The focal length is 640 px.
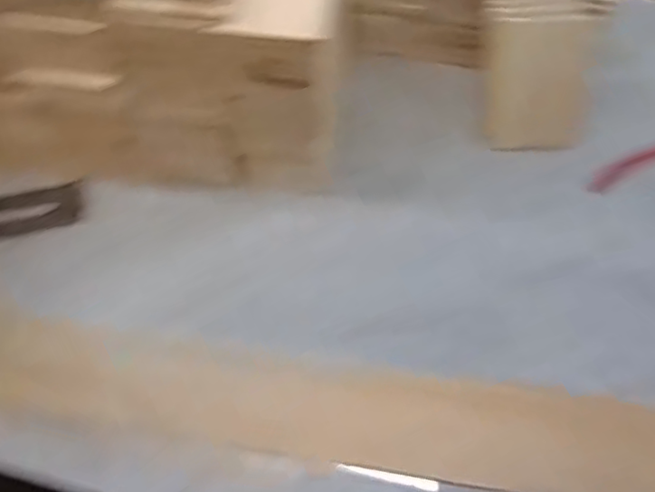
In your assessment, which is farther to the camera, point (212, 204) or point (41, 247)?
point (212, 204)

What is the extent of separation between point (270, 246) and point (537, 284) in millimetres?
247

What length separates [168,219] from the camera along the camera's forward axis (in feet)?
1.999

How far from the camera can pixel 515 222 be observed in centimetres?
59.0

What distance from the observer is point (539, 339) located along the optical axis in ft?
1.913

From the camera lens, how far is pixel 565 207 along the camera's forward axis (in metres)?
0.582

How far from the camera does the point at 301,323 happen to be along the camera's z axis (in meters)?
0.627

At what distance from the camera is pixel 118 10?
1.285 feet

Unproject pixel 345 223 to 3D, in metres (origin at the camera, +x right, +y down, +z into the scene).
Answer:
(0.016, -0.024, 0.628)

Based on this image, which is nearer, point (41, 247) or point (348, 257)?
point (41, 247)

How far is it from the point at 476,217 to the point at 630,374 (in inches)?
6.94

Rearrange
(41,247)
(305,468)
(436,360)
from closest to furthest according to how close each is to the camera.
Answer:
1. (305,468)
2. (41,247)
3. (436,360)

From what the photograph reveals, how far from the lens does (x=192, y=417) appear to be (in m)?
0.509

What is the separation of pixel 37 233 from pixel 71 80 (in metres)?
0.164

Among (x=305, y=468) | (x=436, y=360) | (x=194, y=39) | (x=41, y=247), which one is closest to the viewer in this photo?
(x=194, y=39)

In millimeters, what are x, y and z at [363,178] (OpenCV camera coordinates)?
(34, -68, 621)

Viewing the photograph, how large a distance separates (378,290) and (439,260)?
65mm

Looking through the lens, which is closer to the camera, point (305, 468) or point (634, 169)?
point (305, 468)

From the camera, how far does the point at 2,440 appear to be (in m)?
0.499

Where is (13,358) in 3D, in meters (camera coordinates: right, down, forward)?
(-0.251, 0.087, 0.514)

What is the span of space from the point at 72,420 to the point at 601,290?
0.445 m

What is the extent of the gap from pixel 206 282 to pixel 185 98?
208 millimetres

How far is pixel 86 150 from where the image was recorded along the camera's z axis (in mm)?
563
